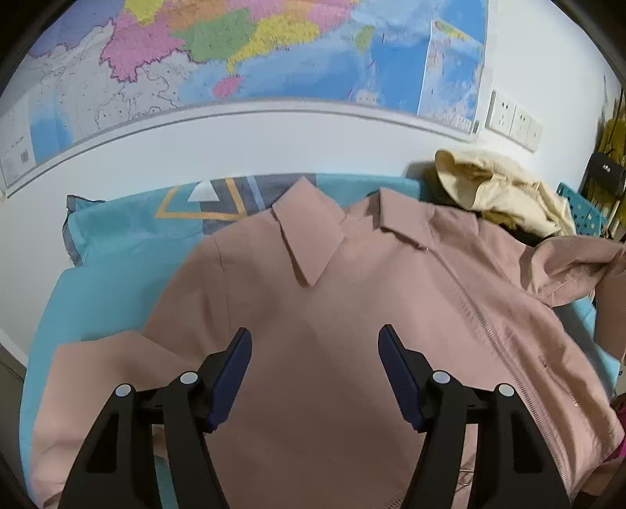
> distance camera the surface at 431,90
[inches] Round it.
That's 10 inches.
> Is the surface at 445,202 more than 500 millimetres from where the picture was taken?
No.
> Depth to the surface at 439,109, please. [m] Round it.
I'd estimate 0.29 metres.
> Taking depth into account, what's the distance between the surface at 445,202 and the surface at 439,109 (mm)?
Estimated: 162 millimetres.
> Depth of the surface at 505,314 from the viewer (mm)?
That's 197 millimetres.
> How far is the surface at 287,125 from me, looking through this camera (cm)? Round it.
28 centimetres.
